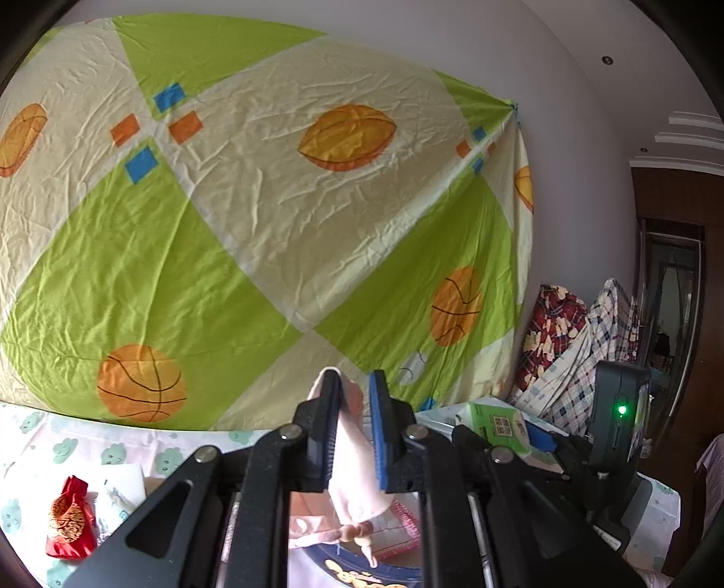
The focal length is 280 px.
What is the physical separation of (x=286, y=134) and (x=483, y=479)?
390 millimetres

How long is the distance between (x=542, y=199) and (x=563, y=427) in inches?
26.86

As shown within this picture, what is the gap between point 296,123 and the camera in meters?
0.305

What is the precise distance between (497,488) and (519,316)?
63.4cm

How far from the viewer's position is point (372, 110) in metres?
0.347

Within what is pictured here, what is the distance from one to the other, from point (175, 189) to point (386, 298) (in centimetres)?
35.6

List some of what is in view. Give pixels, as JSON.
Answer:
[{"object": "round dark blue tin", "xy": [362, 575]}, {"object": "red pouch", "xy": [68, 520]}, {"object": "pink dotted cloth", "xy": [358, 457]}]

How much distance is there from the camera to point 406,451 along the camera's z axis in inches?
2.91

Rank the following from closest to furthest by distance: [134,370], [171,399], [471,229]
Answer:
[134,370] → [171,399] → [471,229]

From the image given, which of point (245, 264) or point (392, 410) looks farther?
point (245, 264)

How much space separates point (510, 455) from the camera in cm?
6.3

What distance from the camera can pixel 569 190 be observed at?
2.243 feet

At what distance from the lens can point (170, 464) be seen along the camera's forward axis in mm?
271

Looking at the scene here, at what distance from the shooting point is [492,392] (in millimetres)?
624

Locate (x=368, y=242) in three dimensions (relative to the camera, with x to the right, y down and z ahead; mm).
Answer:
(22, -98, 398)

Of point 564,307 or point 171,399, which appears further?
point 564,307

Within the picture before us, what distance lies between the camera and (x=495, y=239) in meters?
0.526

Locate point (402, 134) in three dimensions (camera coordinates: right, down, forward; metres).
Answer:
(0.078, -0.283, 0.379)
